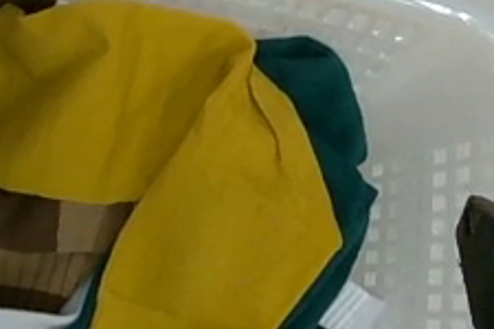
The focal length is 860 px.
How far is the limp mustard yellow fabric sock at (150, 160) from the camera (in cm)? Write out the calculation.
Physical size: about 15.5 cm
Edges: (29, 16), (283, 318)
Size in the image = sqrt((283 - 29)^2 + (318 - 16)^2) = 395 px
Distance = focal length * physical size / size in the image = 860 * 15.5 / 395 = 33.7 cm
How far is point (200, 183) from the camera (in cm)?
32.3
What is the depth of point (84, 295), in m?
0.328
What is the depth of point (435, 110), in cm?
36.6
